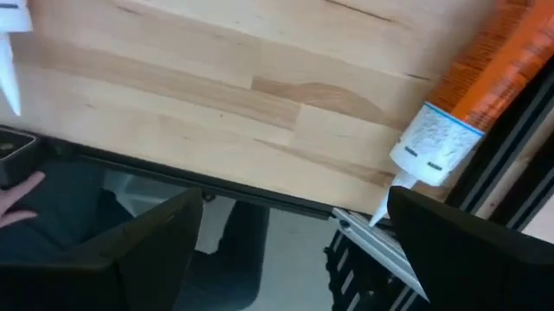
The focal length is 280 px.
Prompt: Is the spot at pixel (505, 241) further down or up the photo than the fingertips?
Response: Down

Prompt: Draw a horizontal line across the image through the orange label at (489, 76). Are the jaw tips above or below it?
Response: Below

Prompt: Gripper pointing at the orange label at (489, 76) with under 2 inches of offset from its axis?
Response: No

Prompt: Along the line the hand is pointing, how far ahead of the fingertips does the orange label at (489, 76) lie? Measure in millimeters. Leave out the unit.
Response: 116

